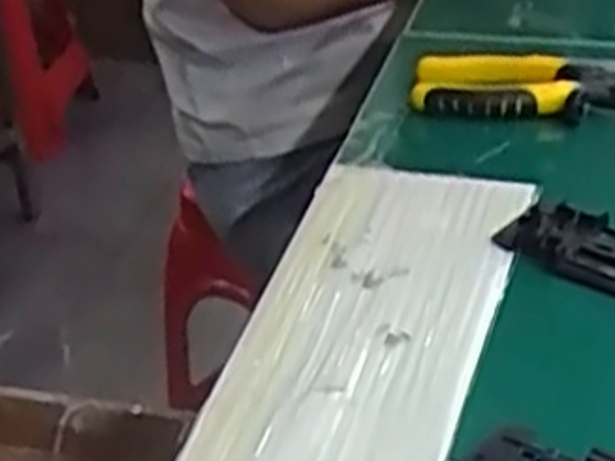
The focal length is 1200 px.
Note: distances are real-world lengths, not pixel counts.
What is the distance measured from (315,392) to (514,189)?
0.185 metres

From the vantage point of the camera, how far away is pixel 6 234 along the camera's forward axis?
2178mm

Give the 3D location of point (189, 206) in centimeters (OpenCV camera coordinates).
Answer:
(-12.0, -2.4, 124.7)

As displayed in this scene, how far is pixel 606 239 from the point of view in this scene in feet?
1.806

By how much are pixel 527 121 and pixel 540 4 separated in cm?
19.3

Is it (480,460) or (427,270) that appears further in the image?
(427,270)

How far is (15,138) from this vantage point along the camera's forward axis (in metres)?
2.178

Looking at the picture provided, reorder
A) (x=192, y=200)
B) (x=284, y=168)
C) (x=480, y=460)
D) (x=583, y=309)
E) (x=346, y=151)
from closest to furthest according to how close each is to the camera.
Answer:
1. (x=480, y=460)
2. (x=583, y=309)
3. (x=346, y=151)
4. (x=284, y=168)
5. (x=192, y=200)

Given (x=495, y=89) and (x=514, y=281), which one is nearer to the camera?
(x=514, y=281)

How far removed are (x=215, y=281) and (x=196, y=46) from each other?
0.929ft

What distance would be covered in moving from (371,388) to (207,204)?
70.7 cm

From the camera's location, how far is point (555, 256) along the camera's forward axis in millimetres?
544

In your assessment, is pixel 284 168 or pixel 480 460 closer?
pixel 480 460

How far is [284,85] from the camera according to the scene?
100.6 centimetres

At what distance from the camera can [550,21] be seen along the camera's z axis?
33.06 inches

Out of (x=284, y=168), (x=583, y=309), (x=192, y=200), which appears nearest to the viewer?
(x=583, y=309)

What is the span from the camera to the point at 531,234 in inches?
21.94

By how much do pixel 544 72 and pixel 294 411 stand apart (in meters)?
0.326

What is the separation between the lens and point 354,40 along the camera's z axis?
1.065m

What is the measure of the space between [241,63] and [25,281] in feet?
4.203

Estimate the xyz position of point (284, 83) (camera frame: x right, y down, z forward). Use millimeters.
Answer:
(-17, -120, 1006)

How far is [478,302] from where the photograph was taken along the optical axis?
0.529m

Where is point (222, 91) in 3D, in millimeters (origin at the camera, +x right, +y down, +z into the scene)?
(-72, -119, 1061)
